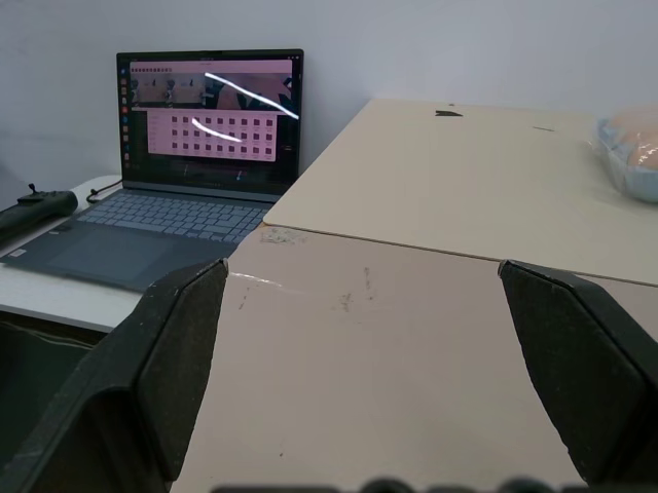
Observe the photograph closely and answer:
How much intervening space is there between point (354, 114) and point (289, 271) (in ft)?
1.448

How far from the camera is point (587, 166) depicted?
1.247 feet

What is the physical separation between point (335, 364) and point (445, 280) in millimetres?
91

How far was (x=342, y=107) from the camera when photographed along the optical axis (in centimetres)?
62.6

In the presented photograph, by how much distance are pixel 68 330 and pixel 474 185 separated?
448 millimetres

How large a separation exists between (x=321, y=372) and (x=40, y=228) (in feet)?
1.892

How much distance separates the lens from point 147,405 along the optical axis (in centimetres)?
6.0

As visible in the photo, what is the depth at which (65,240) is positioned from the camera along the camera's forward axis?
1.802 ft

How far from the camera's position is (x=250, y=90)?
2.045 ft

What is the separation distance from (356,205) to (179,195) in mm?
440

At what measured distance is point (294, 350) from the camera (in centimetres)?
19.2

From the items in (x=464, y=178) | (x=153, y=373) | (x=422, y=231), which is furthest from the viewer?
(x=464, y=178)

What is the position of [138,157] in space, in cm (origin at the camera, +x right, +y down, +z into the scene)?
(-32.1, -14.9, 69.1)

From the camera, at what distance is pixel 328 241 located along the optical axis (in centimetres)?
27.7

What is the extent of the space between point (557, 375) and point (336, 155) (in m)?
0.361

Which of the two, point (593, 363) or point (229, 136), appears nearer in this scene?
point (593, 363)

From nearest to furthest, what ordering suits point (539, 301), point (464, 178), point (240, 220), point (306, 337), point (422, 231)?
1. point (539, 301)
2. point (306, 337)
3. point (422, 231)
4. point (464, 178)
5. point (240, 220)

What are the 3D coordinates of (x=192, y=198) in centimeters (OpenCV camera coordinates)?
(-21.6, -7.5, 65.7)

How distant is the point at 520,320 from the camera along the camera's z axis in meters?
0.093

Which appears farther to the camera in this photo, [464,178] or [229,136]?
[229,136]

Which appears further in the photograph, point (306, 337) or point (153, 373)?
point (306, 337)

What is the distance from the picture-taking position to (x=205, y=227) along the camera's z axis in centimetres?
57.5

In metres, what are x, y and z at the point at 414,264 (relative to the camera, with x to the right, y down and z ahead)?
(0.055, 0.012, 0.254)
